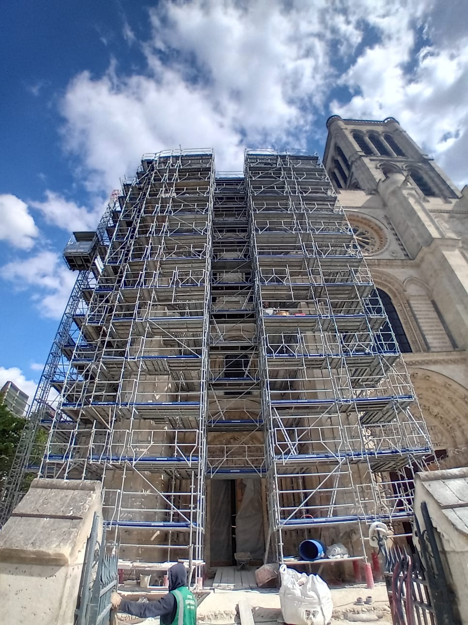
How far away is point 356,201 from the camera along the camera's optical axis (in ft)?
65.2

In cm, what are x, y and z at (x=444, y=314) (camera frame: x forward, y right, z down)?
(1443, 876, 9)

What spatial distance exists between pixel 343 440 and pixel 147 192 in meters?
13.4

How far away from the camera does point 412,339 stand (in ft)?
46.1

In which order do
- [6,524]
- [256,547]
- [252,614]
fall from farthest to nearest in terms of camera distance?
[256,547] > [252,614] > [6,524]

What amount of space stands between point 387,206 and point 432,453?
14424 mm

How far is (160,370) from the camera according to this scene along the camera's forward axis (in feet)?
36.0

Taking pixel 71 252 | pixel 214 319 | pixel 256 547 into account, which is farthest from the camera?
pixel 71 252

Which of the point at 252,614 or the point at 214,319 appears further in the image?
the point at 214,319

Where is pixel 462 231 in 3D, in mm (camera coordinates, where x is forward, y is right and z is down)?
(17828, 11766, -4146)

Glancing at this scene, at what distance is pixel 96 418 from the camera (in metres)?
10.2

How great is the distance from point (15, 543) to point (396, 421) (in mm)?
10746

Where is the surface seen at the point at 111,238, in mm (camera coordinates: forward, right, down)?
(17531, -6183, -3710)

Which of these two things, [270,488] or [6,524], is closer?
[6,524]

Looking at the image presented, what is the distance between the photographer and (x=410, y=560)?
252 cm

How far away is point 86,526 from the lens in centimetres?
241

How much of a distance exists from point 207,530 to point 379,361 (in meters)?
7.54

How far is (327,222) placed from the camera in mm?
15617

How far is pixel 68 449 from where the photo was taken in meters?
9.20

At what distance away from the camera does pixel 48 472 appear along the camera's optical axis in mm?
11344

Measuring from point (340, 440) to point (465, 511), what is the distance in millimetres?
7012

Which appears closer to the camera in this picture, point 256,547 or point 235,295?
point 256,547

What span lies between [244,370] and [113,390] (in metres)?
4.82
